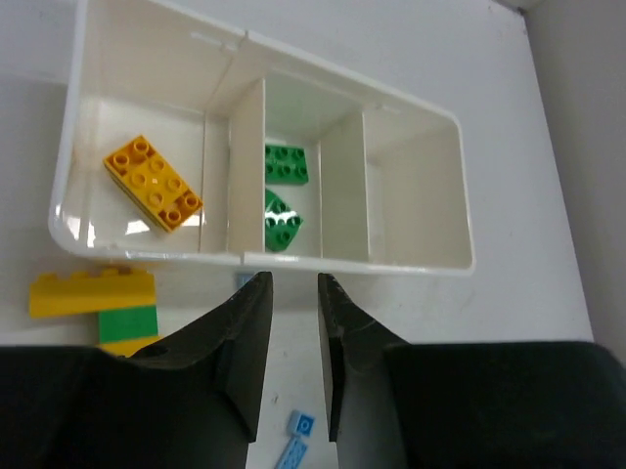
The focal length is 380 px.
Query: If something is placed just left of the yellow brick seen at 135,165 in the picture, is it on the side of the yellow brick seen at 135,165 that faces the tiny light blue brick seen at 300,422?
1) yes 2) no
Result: 2)
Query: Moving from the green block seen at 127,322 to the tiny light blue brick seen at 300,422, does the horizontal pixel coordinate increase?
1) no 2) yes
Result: 2)
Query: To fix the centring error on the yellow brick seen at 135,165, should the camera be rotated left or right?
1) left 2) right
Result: 1)
